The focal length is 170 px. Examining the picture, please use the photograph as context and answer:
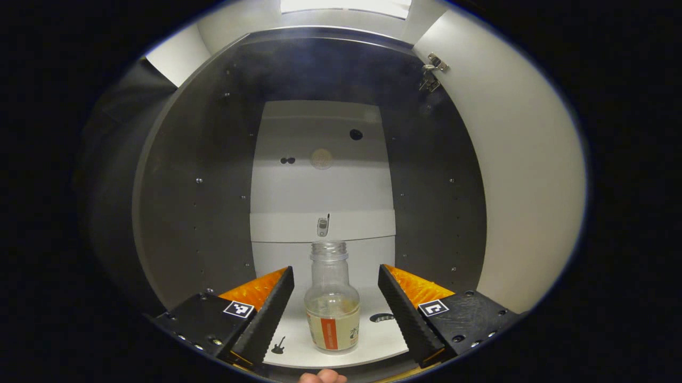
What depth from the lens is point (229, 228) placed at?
232 mm

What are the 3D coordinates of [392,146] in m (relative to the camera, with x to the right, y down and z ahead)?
(0.135, -0.131, 0.406)

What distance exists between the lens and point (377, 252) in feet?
1.231

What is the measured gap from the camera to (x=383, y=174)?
42.3 cm

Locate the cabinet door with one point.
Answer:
(527, 186)

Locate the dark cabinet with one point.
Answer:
(186, 186)

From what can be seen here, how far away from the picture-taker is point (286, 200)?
36.2 cm

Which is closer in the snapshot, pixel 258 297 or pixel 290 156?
pixel 258 297

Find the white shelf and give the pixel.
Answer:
[387,341]

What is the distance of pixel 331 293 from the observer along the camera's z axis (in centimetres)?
13.9

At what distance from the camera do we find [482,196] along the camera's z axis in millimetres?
155

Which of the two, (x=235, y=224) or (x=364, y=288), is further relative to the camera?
(x=364, y=288)

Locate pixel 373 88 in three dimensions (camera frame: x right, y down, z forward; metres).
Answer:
(0.090, -0.312, 0.369)

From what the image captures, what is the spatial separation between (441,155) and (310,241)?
1.044ft

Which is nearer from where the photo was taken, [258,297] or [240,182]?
[258,297]

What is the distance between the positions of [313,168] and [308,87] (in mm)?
252

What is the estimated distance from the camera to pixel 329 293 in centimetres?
13.9

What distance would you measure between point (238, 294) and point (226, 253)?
16.9 centimetres

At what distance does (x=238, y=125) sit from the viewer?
0.846 feet

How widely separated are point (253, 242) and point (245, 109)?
1.062 feet
